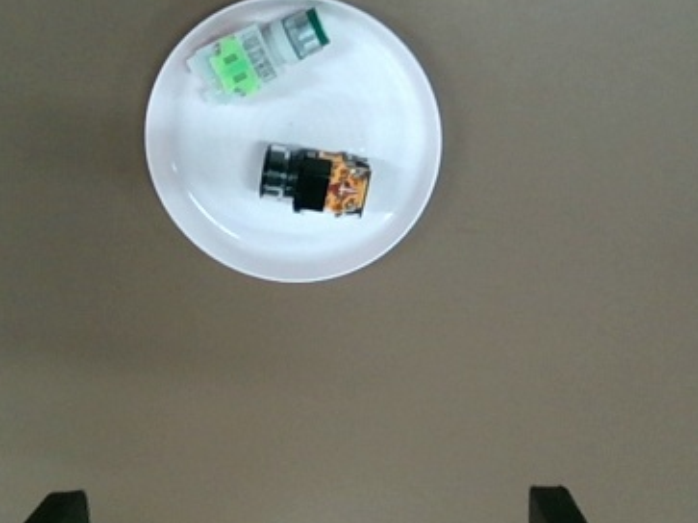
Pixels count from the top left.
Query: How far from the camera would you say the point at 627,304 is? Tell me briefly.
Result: 525 millimeters or so.
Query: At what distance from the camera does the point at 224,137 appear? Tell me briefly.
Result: That's 475 millimeters.
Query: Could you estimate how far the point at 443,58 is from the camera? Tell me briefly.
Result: Approximately 460 millimeters.
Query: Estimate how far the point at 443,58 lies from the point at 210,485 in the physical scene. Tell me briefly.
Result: Straight line: 365 millimeters.
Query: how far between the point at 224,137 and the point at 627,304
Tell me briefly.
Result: Best guess: 303 millimeters.
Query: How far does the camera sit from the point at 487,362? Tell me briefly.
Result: The point at 487,362 sits about 543 millimeters away.
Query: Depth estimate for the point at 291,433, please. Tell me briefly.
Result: About 566 millimeters.
